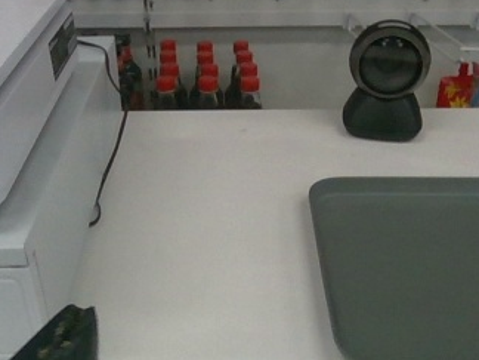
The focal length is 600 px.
How far does the tray located at 404,292 sit to either side of the jaws? (in cm)

right: 12.2 cm

Along the gripper's pointing direction, would the tray located at 404,292 lie beyond a 50 cm advance?

no

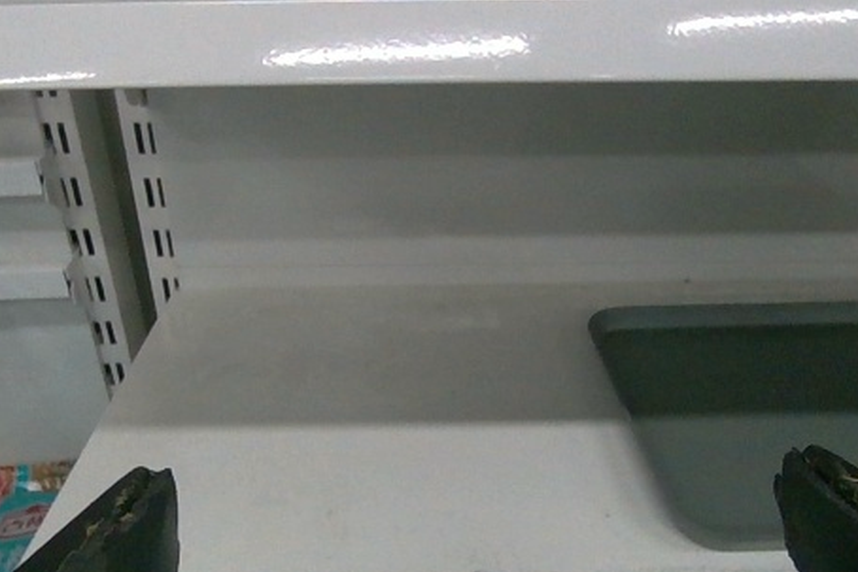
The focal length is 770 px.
How far does the shelf lip located at 675,14 sit to either side of the jaws? (in cm)

right: 8.0 cm

Along the gripper's pointing direction, would the shelf lip located at 675,14 lie beyond a 50 cm advance?

no

